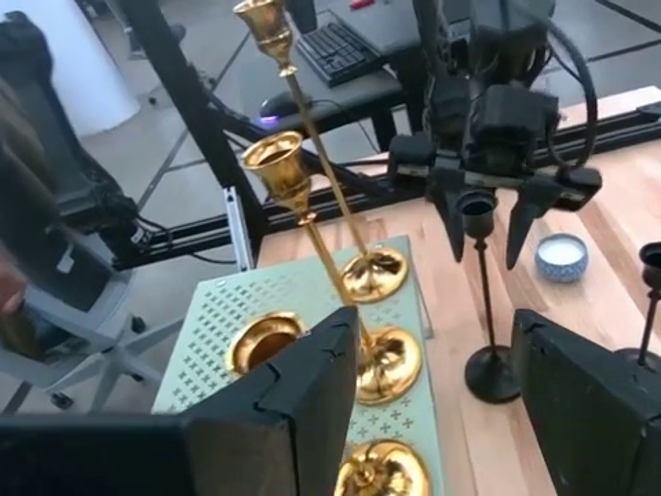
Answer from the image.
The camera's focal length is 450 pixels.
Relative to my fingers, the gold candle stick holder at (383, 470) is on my left.
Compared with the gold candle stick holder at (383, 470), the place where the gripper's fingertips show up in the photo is higher.
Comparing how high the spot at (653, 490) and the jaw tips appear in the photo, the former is lower.
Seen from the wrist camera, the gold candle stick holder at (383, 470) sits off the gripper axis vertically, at 162 mm down.
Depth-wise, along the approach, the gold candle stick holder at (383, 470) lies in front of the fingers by 107 mm.
